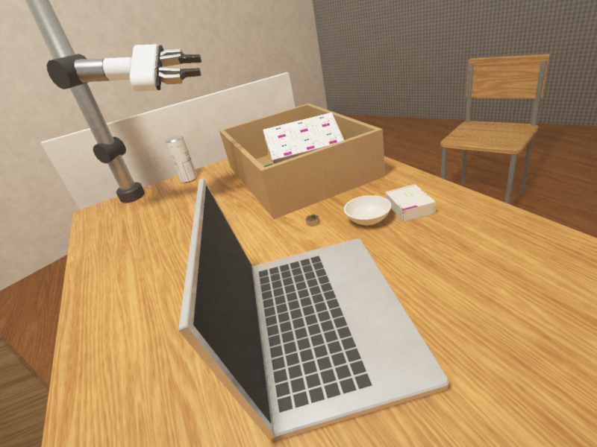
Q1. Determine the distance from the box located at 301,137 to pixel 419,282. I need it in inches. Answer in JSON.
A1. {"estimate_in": 18.7}

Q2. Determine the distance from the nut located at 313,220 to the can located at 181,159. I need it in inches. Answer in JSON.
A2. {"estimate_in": 20.1}

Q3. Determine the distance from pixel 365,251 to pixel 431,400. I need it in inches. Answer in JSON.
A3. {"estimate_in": 10.7}

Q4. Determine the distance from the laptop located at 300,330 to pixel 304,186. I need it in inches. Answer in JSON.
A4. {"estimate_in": 14.8}

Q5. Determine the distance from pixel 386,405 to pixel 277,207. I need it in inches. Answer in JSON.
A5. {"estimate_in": 19.0}

